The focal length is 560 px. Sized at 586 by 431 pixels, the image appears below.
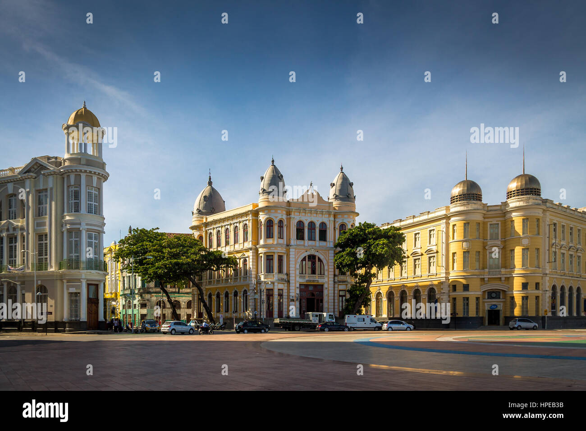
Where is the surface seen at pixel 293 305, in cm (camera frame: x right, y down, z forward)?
(9, 1141, 7125)

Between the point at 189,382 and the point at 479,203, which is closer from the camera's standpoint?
the point at 189,382

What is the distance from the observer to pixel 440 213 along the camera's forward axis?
7712cm

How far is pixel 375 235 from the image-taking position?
6806cm

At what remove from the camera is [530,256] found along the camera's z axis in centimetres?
7050

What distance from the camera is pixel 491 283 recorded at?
2869 inches

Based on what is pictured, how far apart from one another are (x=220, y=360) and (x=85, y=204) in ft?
118

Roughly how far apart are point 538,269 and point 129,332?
162 ft

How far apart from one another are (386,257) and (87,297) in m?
33.4

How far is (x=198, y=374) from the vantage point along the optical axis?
16.6 metres

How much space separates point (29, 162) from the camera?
54.5m

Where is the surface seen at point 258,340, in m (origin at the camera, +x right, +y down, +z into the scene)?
(-2.37, 8.50, 38.16)

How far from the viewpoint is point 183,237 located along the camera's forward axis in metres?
68.9

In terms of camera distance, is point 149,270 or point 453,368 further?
point 149,270

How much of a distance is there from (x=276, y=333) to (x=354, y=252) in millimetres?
18457

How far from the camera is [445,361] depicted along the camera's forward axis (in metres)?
20.5

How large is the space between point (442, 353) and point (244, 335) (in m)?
25.4

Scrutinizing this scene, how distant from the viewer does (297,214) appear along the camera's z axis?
73.4m

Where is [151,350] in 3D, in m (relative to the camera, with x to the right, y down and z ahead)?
(-6.88, 6.57, 27.27)

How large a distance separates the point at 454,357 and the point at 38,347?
22352 mm
